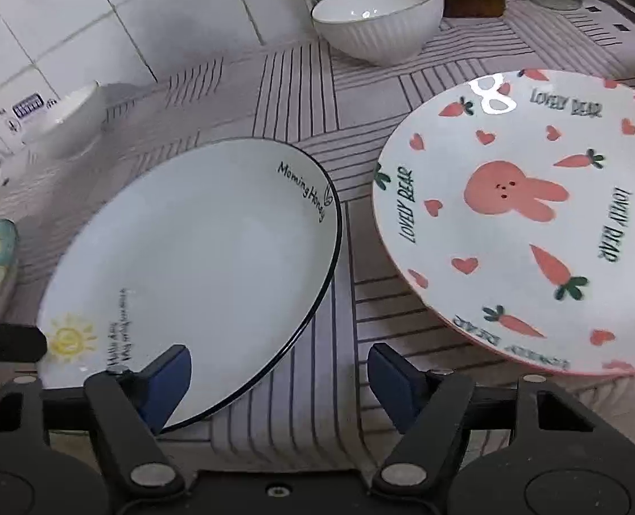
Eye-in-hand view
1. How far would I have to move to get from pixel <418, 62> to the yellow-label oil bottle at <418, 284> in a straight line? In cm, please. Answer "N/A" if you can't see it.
N/A
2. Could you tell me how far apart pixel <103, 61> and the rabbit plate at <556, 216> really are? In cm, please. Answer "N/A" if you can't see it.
Roughly 51.8 centimetres.
